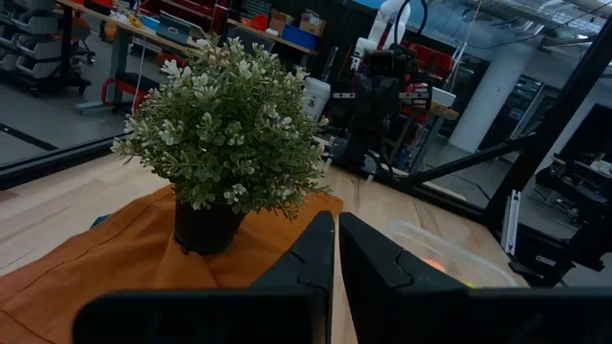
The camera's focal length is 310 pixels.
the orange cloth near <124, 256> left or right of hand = left
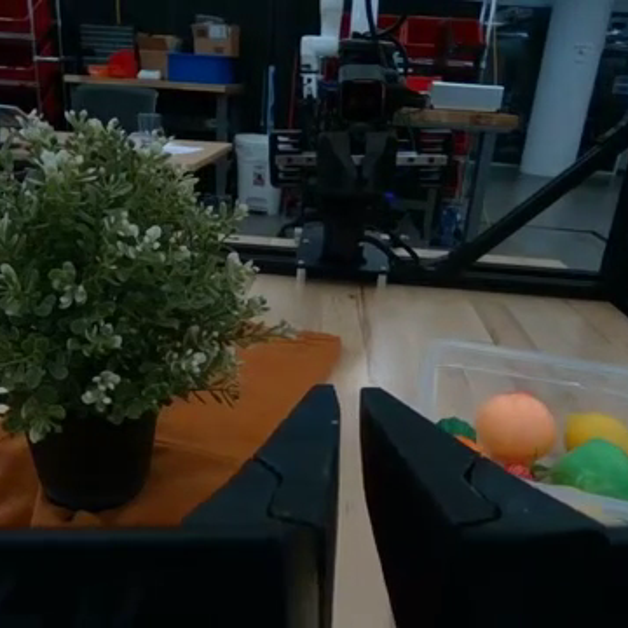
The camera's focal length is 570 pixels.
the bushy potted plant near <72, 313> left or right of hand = left
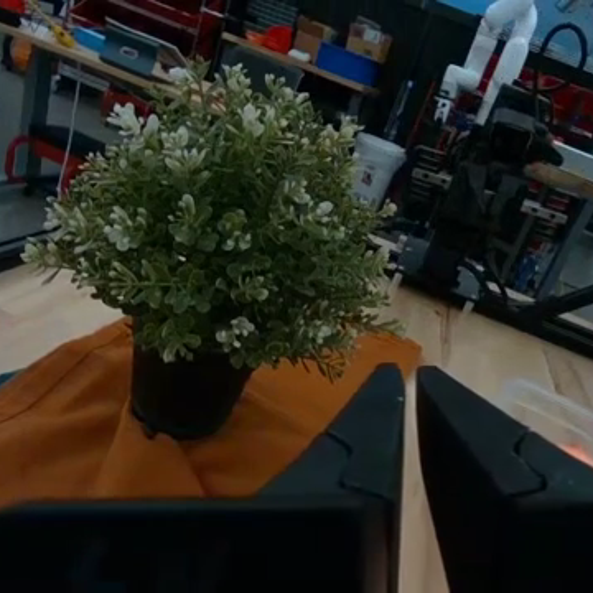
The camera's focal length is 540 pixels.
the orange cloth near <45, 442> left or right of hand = left
